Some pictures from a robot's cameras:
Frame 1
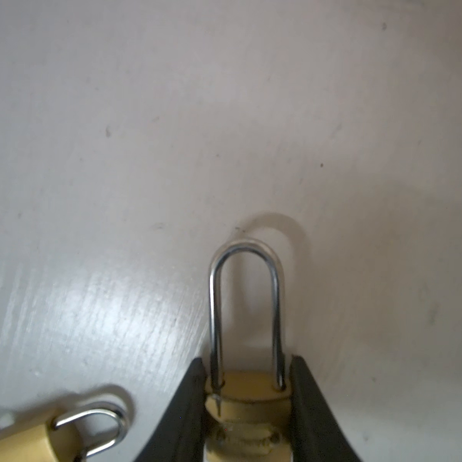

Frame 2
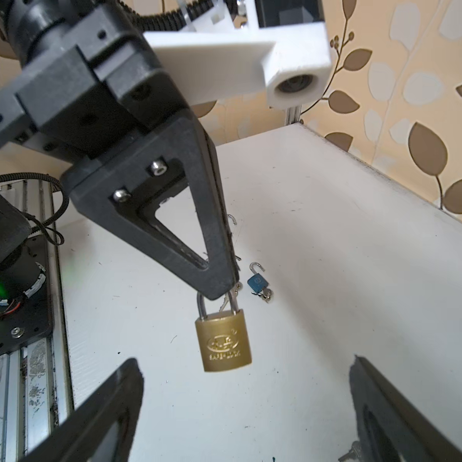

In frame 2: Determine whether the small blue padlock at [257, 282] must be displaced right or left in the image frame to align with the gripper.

left

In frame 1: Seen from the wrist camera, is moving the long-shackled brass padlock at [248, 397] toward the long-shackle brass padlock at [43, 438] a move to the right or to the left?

left

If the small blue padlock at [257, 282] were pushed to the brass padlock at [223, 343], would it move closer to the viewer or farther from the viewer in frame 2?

closer

